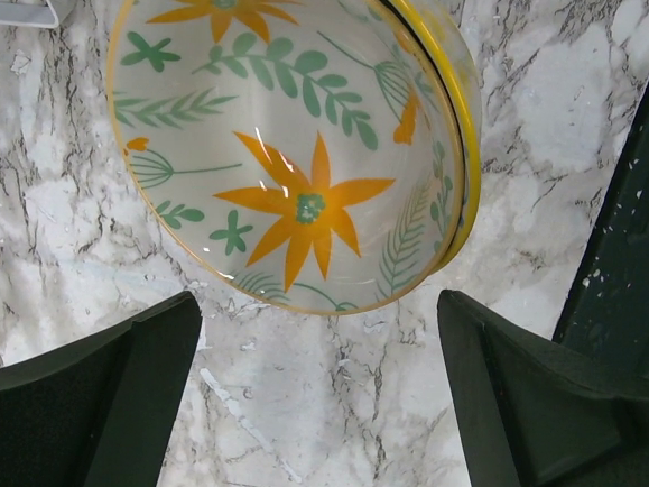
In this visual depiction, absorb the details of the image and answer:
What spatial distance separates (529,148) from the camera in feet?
0.62

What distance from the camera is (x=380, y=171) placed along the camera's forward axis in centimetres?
16.9

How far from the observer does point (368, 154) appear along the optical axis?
0.561 ft

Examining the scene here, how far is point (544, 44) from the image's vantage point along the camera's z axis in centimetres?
17.7

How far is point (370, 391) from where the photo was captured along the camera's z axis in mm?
235

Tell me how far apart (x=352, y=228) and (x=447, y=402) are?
12.1 centimetres

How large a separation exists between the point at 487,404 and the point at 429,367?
0.13 m

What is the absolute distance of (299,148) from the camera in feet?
0.59

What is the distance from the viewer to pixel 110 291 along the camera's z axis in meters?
0.24

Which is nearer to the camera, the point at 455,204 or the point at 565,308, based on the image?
the point at 455,204

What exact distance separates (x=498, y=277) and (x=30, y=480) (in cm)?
19.1

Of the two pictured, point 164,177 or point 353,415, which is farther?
point 353,415

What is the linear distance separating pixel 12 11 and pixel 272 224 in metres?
0.15

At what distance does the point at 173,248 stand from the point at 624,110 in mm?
217

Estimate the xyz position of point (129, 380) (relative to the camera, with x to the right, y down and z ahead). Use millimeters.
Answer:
(-44, 31, 100)

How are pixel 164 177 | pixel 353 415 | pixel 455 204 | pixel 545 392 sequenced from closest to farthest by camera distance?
pixel 545 392
pixel 455 204
pixel 164 177
pixel 353 415

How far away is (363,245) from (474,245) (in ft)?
0.22

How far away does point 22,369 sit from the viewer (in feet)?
0.28

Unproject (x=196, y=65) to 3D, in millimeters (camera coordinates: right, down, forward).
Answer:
(-45, -63, 157)

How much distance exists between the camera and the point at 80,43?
0.20 metres

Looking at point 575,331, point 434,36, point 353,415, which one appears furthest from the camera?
point 353,415

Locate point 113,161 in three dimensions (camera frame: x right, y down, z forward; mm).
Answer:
(-102, -40, 216)

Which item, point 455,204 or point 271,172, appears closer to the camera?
point 455,204
